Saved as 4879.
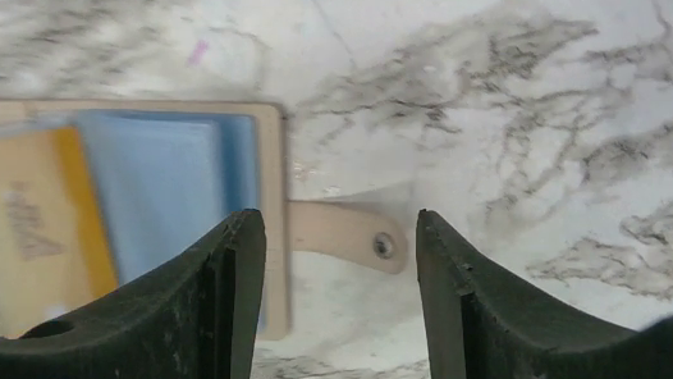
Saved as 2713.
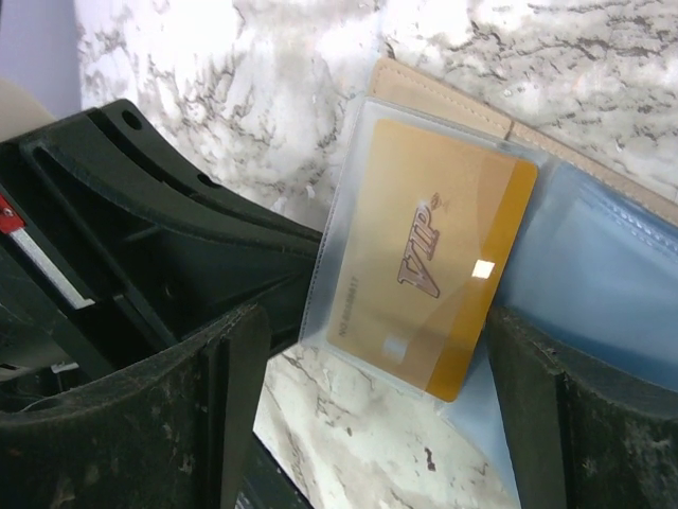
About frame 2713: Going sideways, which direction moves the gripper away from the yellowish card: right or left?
left

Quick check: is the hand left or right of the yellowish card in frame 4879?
right

